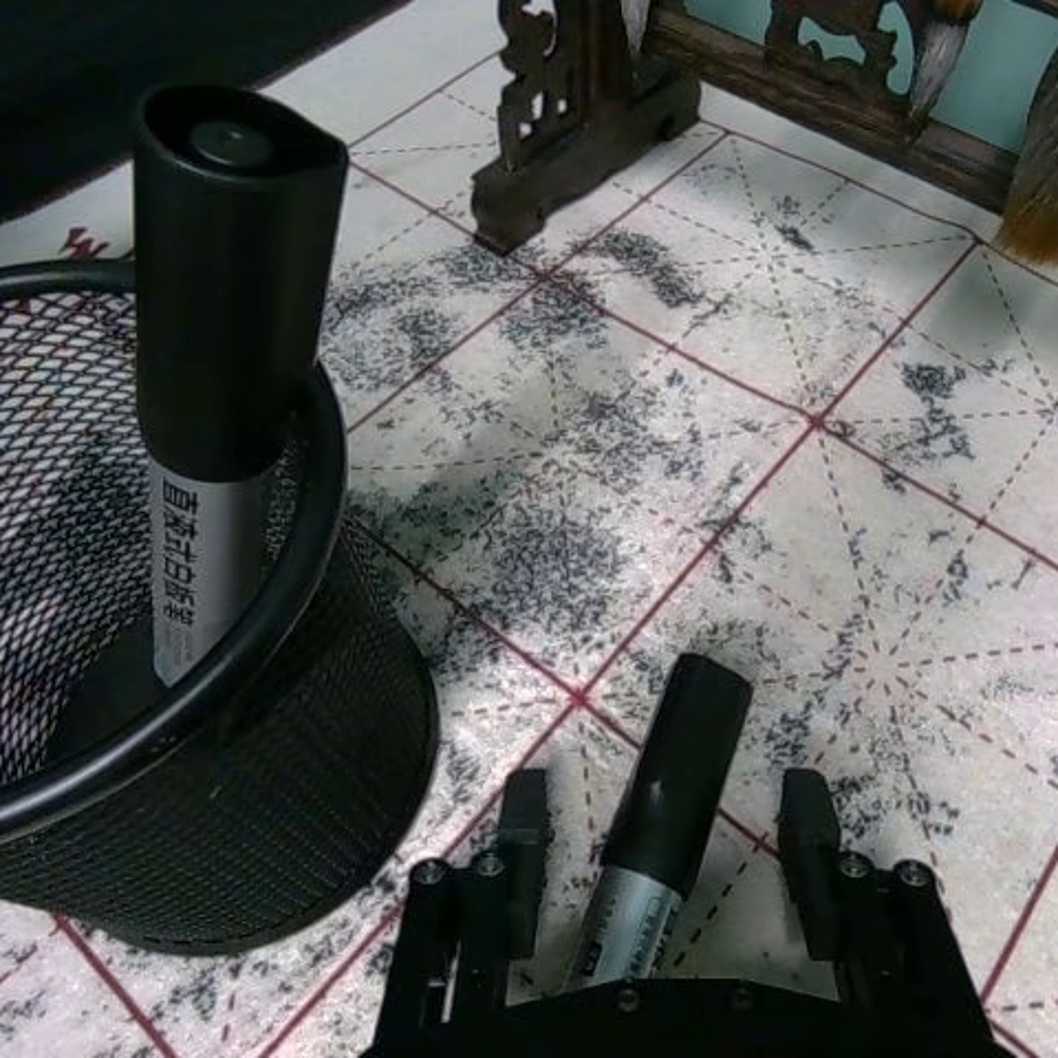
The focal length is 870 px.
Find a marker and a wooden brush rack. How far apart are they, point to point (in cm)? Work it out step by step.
Marker: pixel (662, 825), depth ≈ 16.3 cm
Wooden brush rack: pixel (583, 109), depth ≈ 26.7 cm
Difference across the image ≈ 18.7 cm
Depth difference = 26.7 - 16.3 = 10.4 cm
Distance = √(difference across the image² + depth difference²) = √(18.7² + 10.4²) = 21.4 cm
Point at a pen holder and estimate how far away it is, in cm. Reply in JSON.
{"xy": [197, 816], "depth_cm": 11.9}
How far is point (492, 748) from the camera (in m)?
0.19
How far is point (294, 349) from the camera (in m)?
0.10
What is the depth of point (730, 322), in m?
0.26
